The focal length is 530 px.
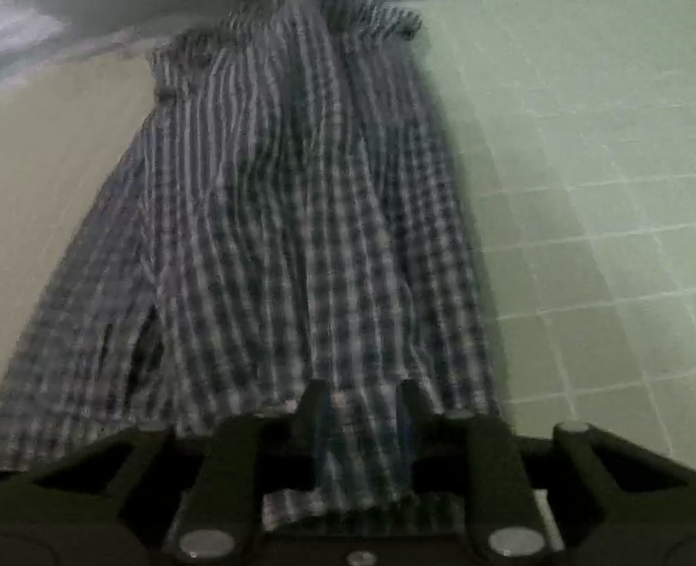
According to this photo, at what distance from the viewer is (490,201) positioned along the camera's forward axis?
0.279 m

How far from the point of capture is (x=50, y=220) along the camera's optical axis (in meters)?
0.331

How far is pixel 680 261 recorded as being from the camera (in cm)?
22.6

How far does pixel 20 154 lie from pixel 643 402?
0.522 metres

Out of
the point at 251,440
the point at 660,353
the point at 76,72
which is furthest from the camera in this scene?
the point at 76,72

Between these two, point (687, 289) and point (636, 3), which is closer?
point (687, 289)

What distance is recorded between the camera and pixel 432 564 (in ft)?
0.174

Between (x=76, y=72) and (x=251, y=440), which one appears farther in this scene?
(x=76, y=72)

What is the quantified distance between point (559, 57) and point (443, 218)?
0.246m

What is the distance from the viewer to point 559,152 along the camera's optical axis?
30.1cm

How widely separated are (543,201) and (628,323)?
0.090m

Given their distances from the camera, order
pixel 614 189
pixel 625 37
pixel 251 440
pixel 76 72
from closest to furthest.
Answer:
pixel 251 440, pixel 614 189, pixel 625 37, pixel 76 72

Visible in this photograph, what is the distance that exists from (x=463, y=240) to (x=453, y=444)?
176mm

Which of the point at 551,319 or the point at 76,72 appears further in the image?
the point at 76,72

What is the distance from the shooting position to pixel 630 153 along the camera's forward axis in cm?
29.1

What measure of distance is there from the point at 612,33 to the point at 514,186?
0.288 m

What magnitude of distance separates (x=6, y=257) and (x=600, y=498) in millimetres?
368

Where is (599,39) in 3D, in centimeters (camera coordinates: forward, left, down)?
(41.9, -23.7, -22.7)

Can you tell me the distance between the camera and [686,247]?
0.231m

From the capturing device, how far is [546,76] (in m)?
0.375

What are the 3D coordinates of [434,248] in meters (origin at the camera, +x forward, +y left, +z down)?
(0.252, -0.042, -0.016)

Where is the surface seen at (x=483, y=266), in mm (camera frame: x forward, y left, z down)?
(246, -64, -8)

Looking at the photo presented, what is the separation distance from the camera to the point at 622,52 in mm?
397
